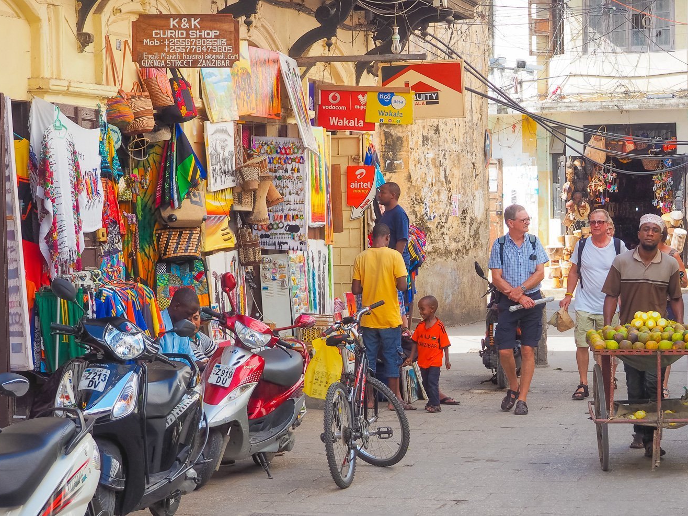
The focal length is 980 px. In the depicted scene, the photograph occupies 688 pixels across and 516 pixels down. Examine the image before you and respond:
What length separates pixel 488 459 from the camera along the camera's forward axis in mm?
7559

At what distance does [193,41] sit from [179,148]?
114 cm

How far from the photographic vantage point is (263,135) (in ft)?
36.5

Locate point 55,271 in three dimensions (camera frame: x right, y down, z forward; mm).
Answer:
(-2092, 95, 7089)

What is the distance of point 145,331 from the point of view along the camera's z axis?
23.9ft

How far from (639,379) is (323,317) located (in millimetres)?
3538

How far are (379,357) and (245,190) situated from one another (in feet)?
7.12

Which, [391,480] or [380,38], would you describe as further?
[380,38]

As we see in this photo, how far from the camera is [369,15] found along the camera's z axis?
13169 millimetres

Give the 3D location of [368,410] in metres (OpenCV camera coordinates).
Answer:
(0.21, 1.30, 8.30)

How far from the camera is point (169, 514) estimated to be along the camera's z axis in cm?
579

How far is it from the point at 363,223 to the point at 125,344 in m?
8.57

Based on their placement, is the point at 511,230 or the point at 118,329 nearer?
the point at 118,329

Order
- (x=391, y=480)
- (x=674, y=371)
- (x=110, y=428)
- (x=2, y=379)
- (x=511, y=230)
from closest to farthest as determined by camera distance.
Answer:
1. (x=2, y=379)
2. (x=110, y=428)
3. (x=391, y=480)
4. (x=511, y=230)
5. (x=674, y=371)

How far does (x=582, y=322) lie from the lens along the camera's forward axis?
392 inches

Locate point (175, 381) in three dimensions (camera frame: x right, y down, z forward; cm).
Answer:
(-97, 71, 566)

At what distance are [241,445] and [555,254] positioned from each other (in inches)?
747

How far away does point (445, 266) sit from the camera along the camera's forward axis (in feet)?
55.8

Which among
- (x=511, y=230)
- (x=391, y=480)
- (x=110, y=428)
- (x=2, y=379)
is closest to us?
(x=2, y=379)

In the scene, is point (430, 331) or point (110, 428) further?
point (430, 331)

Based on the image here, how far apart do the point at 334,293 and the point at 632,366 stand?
6.53 metres

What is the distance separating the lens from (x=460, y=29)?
691 inches

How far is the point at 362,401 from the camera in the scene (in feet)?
23.4
